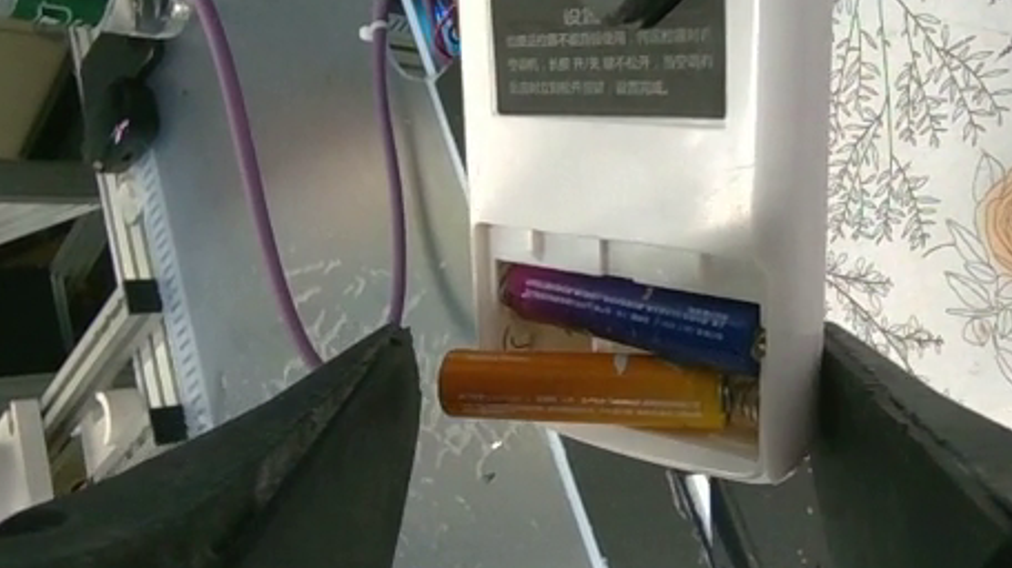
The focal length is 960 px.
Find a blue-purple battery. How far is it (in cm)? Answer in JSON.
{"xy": [691, 327], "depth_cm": 12.6}
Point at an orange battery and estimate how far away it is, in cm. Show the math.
Location: (522, 387)
Endpoints: (440, 379), (752, 398)
Span in the image = sqrt((752 - 440)^2 + (398 - 379)^2) = 313 px
Real span ≈ 4.5 cm
Distance from the camera = focal length * real span / span in the image = 960 * 4.5 / 313 = 13.8 cm
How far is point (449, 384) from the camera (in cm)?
13.9
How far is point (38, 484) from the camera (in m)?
0.854
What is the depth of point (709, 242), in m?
0.122
